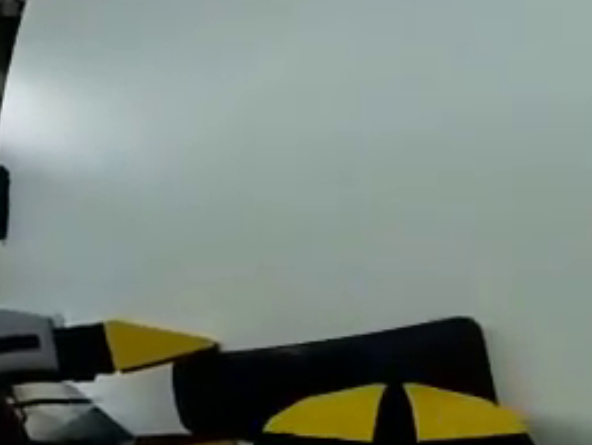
Query: how far away is the point at column 26, row 328 from the camera in this shot
Use cm.
Result: 12.4 cm.
Query: Is it the case that the point at column 146, row 26 is closer to the camera than the point at column 553, row 86? Answer yes or no.
Result: No.
Query: In this picture, how far from the camera is the point at column 185, row 38? Use cm.
Result: 26.1 cm.
Query: Which one is closer up, the point at column 487, row 49 or the point at column 579, row 21?
Result: The point at column 579, row 21.
Query: Say how far the point at column 487, row 49 is from the point at column 579, row 21. Use cm.
Result: 3.0 cm.
Query: distance camera the point at column 146, row 42
Use cm.
Result: 29.8 cm.
Query: What's the as-the-crow-flies distance from the point at column 146, row 26 to the point at column 185, row 38? Use cm.
Result: 6.3 cm.
Query: Give an estimate of the distance between the point at column 146, row 42 and the point at column 26, row 328. Use cm.
Result: 22.8 cm.
